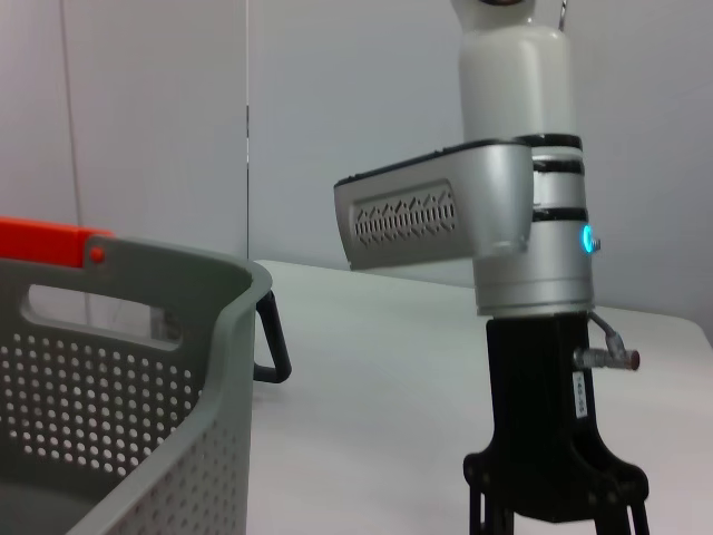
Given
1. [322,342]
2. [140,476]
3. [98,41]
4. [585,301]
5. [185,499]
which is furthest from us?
[322,342]

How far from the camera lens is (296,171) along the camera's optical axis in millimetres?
922

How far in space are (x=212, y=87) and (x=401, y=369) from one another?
0.404 meters

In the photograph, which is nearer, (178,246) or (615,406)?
(178,246)

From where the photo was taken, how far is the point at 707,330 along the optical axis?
0.851m

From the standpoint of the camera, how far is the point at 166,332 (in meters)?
0.563

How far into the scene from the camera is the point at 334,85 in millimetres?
871

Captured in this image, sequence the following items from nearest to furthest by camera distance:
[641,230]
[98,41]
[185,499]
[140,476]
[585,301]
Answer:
[140,476], [185,499], [585,301], [98,41], [641,230]

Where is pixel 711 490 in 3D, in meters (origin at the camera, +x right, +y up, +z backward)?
(0.269, -0.163, -0.509)

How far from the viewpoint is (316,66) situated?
0.870 meters

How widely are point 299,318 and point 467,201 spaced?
1.596ft

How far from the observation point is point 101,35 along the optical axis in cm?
58.4

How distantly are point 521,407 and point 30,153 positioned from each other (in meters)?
0.407

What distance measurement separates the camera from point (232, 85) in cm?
85.6

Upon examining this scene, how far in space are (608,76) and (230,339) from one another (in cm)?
66.0

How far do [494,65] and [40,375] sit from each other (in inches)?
12.94

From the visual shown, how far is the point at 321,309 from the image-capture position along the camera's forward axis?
79.8 cm

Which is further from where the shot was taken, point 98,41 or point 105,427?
point 98,41

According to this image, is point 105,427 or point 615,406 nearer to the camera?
point 105,427

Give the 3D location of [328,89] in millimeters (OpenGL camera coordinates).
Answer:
(-27, 234, -875)

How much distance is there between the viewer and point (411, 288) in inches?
34.65

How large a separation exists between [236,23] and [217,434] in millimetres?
662

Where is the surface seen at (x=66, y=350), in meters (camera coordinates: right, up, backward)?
(-0.175, -0.049, -0.424)
